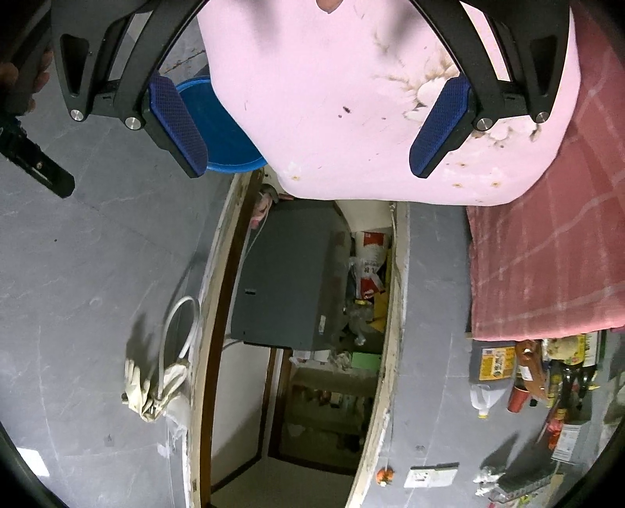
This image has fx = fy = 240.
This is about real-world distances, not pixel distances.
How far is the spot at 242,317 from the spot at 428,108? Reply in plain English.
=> The spot at 242,317 and the spot at 428,108 sit about 1267 mm from each other.
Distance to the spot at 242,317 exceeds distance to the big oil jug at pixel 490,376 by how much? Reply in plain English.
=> The front-to-back separation from the big oil jug at pixel 490,376 back to the spot at 242,317 is 791 mm.
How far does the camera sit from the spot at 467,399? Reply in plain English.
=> The spot at 467,399 lies at roughly 495 mm from the camera.
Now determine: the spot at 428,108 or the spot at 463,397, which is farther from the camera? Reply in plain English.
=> As for the spot at 428,108 and the spot at 463,397, the farther away is the spot at 463,397.
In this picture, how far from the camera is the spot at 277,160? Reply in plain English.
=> The spot at 277,160 appears at a camera distance of 356 mm.
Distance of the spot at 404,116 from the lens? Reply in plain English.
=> The range from the camera to the spot at 404,116 is 235 mm.
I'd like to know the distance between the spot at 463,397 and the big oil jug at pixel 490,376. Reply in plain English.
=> The 3D distance between the spot at 463,397 and the big oil jug at pixel 490,376 comes to 120 mm.
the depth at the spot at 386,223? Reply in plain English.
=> Along the camera's viewing axis, the spot at 386,223 is 1549 mm out.
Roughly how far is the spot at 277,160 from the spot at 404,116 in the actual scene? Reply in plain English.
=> In the real scene, the spot at 277,160 and the spot at 404,116 are separated by 202 mm, point to point.
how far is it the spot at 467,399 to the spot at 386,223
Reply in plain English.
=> The spot at 386,223 lies at a distance from the spot at 467,399 of about 1223 mm.
